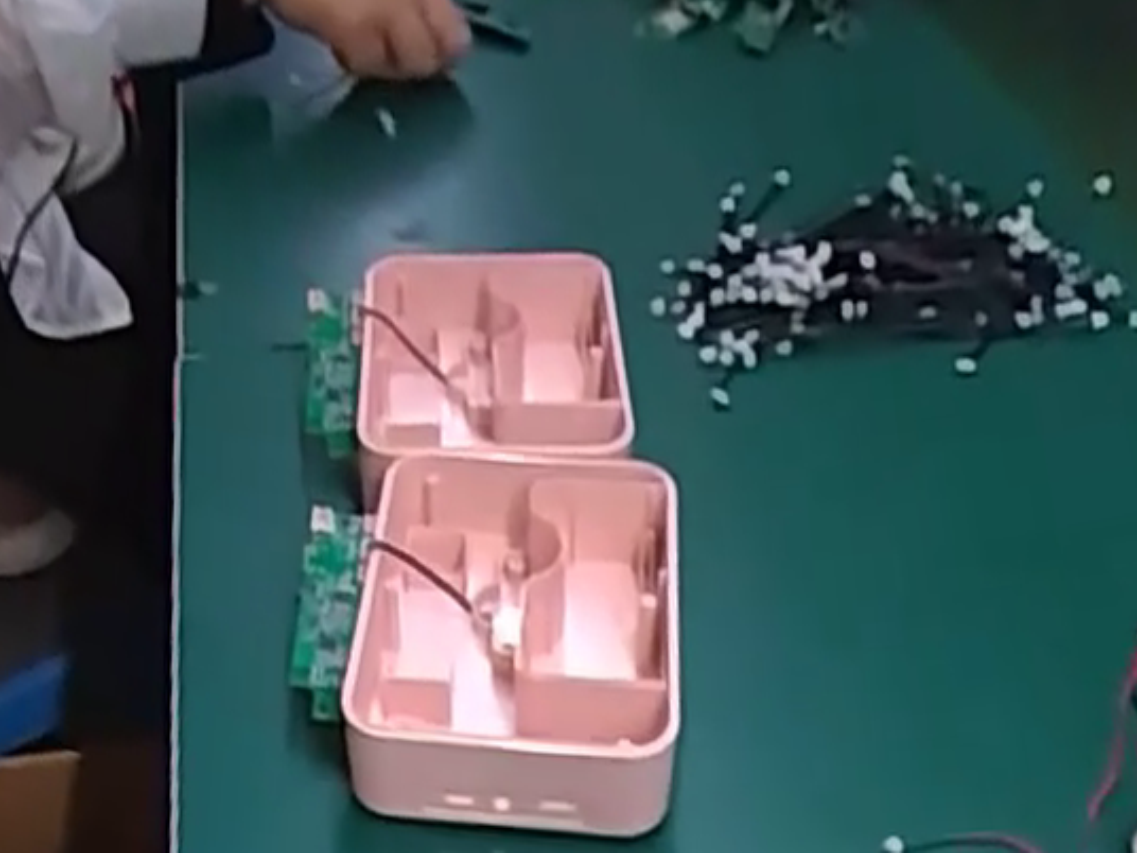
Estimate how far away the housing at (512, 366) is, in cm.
62.9
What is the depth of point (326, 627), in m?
0.518
